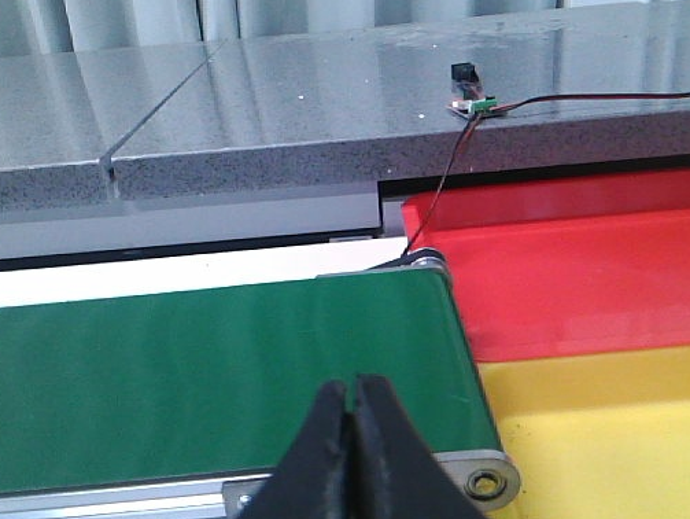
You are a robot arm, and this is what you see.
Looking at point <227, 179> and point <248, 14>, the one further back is point <248, 14>.
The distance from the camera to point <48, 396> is 32.3 centimetres.
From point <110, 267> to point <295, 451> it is 55.6 centimetres.
